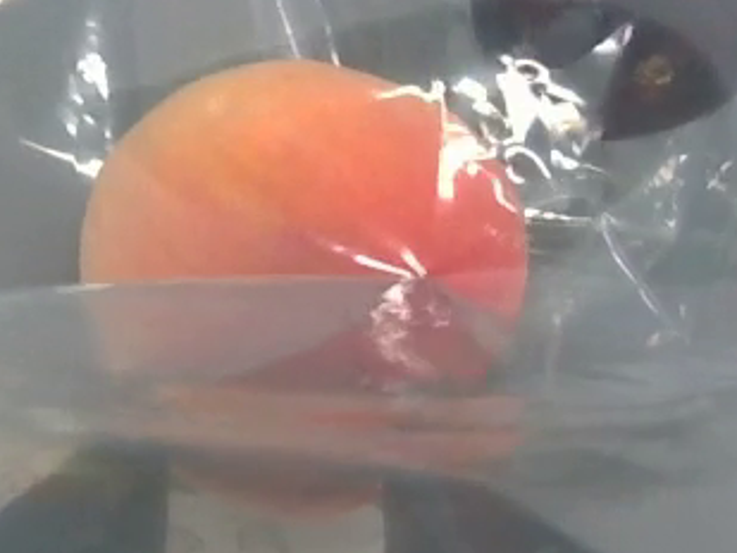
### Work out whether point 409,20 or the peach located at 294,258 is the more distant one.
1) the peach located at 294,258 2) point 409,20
2

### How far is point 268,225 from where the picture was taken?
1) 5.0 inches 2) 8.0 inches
1

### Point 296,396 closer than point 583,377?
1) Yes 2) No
1

